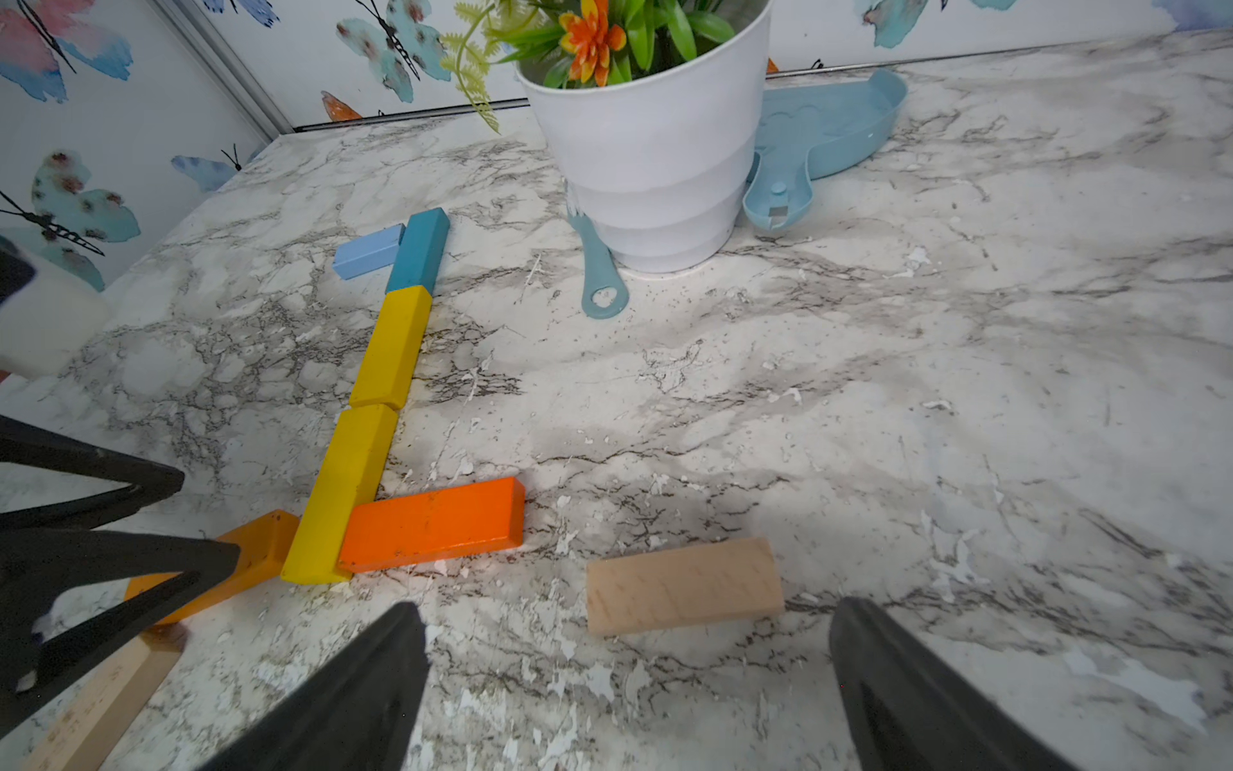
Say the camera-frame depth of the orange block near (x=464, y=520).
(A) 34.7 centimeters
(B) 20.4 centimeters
(B)
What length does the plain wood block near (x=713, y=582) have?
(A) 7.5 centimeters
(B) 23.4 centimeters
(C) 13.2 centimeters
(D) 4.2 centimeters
(A)
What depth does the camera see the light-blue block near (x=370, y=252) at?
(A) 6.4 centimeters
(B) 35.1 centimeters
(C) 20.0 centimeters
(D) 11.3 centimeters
(B)
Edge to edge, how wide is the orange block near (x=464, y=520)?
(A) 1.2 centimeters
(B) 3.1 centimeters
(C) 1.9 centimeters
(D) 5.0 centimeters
(B)
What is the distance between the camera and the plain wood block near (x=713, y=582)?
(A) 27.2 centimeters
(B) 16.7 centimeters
(B)
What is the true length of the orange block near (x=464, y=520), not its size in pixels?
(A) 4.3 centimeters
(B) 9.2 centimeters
(B)
